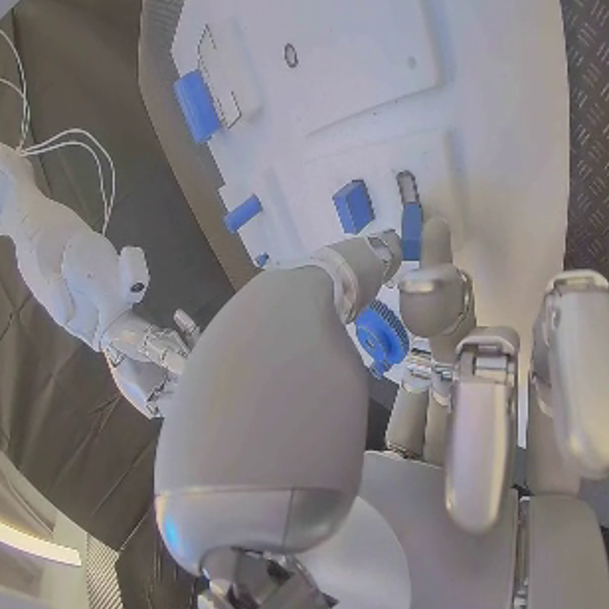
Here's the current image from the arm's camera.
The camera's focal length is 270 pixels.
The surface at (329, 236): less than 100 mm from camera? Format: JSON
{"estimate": false}

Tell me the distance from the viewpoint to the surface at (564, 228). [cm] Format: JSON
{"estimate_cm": 7.5}

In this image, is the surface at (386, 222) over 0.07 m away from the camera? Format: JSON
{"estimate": true}

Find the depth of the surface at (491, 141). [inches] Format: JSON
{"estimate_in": 3.4}

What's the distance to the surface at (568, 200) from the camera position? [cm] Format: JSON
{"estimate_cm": 7.2}

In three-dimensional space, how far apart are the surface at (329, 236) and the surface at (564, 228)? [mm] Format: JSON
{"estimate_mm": 173}

